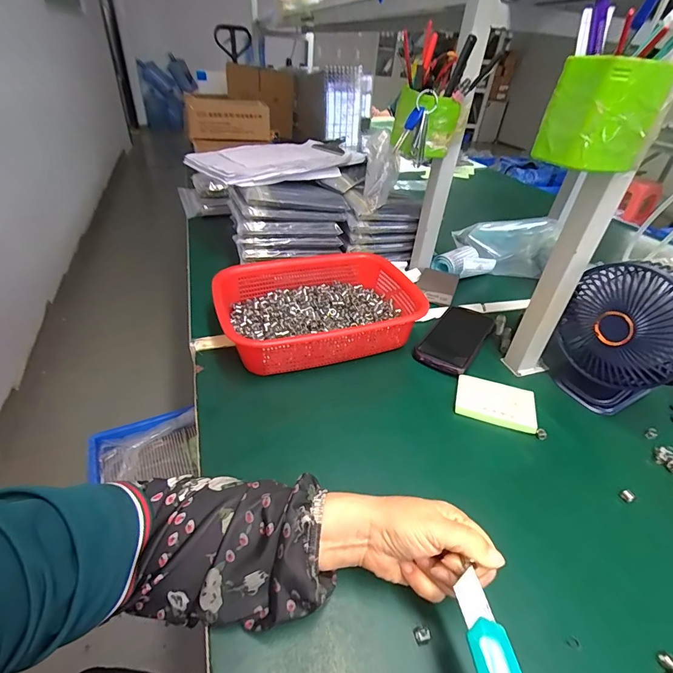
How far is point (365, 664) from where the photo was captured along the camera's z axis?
0.884 ft

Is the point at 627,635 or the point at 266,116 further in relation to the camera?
the point at 266,116

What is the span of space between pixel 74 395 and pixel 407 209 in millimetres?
1870

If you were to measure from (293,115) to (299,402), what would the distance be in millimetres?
2022

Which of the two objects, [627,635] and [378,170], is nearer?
[627,635]

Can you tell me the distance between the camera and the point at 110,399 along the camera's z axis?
1917 millimetres

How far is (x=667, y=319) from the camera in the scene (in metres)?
0.426

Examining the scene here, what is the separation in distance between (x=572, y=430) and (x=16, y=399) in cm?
213.6

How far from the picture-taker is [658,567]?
344 mm

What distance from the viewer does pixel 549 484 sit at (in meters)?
0.404

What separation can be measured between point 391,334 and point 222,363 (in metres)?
0.236

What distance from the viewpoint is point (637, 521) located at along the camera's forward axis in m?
0.377

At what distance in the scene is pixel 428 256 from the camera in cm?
74.5

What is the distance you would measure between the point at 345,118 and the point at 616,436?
1628mm

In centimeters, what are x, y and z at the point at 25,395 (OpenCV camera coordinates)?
(-141.8, 27.0, 170.0)

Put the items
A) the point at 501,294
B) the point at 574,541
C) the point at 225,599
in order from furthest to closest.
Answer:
1. the point at 501,294
2. the point at 574,541
3. the point at 225,599

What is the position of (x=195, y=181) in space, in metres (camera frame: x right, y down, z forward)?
(-0.411, -0.452, 1.087)

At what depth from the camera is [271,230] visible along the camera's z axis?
66.0 centimetres

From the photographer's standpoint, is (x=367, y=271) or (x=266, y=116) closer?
(x=367, y=271)

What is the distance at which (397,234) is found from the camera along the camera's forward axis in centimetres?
73.2

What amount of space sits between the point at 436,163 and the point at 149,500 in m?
0.635

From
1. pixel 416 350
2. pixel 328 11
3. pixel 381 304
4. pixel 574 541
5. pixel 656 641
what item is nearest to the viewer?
pixel 656 641

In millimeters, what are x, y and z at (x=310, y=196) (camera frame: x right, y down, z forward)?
(-47, -254, 676)
